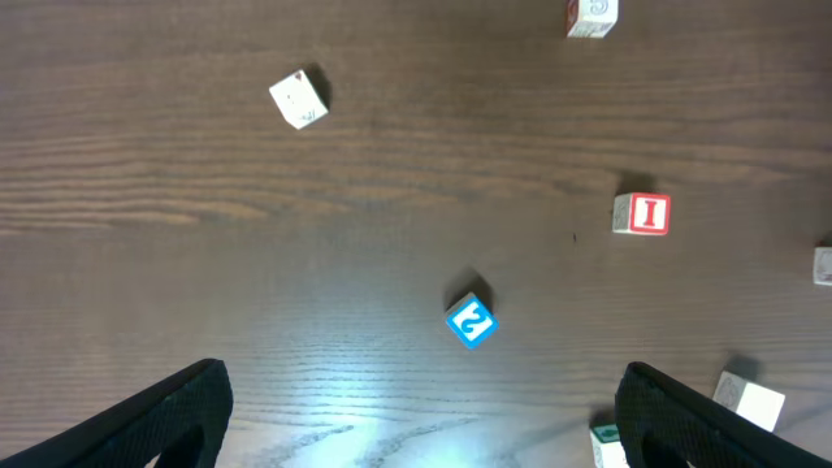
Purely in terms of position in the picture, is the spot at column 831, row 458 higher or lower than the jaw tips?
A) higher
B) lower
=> B
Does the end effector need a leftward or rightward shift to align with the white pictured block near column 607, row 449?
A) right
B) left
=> A
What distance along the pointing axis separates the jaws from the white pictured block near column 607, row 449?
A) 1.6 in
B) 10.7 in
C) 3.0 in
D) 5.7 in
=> D
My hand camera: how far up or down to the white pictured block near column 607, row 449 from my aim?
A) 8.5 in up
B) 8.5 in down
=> B
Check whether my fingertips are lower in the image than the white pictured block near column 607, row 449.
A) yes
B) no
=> B
